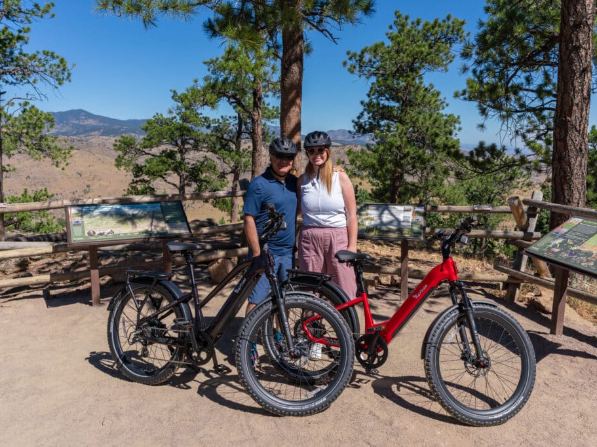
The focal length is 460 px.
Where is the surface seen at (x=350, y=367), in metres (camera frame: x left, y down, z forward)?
(-0.31, 0.87, 2.73)

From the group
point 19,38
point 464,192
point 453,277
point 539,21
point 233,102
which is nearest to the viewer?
point 453,277

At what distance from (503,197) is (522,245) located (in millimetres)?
16580

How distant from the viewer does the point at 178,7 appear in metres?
5.53

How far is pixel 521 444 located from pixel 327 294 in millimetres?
1464

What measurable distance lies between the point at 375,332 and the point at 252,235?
1051 mm

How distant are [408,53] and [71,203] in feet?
36.1

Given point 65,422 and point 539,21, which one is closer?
point 65,422

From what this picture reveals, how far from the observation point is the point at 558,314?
4223 mm

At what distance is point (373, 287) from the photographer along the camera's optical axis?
19.4 ft

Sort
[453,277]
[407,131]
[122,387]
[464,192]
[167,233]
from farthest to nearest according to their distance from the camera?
[464,192]
[407,131]
[167,233]
[122,387]
[453,277]

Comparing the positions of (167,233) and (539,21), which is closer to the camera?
(167,233)

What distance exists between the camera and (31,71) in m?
10.6

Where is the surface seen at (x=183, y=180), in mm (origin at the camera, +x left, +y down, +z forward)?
(4381, -1623, 17505)

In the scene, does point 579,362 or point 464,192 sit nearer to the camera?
point 579,362

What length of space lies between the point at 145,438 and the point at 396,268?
3663 millimetres

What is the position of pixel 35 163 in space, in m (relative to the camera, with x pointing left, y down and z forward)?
(41.36, -9.51, 73.20)

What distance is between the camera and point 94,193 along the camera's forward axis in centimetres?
5865

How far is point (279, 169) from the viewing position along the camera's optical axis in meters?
3.26

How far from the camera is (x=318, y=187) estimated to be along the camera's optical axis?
3331 mm

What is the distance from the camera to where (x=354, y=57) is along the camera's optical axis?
45.9 feet

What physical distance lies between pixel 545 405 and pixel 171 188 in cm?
6122

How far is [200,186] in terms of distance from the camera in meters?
17.8
